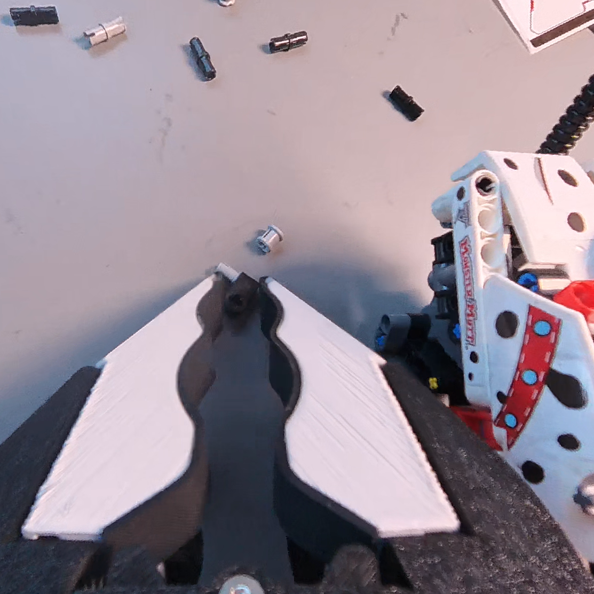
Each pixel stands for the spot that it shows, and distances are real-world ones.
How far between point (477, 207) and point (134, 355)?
8.6 cm

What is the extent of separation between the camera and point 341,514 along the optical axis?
65 millimetres

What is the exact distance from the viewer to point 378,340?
16.3 centimetres

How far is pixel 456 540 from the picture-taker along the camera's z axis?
0.063 m

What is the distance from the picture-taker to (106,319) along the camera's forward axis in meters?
0.139

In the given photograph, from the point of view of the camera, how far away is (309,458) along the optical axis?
0.241 ft

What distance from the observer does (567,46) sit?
0.240 m

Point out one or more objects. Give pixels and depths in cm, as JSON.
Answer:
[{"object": "truck model", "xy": [565, 366], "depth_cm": 8.7}, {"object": "black pin", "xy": [238, 299], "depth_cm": 15.1}]

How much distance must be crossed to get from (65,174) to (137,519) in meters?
0.130

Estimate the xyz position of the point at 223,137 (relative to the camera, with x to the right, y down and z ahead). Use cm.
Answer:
(-3.0, -6.1, 17.0)

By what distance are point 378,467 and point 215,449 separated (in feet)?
0.265

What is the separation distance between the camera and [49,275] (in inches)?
5.39

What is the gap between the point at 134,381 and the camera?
3.39 inches

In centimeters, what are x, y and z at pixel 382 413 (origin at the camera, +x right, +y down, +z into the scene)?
(1.6, 2.3, 8.5)

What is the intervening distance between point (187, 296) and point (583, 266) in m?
0.094
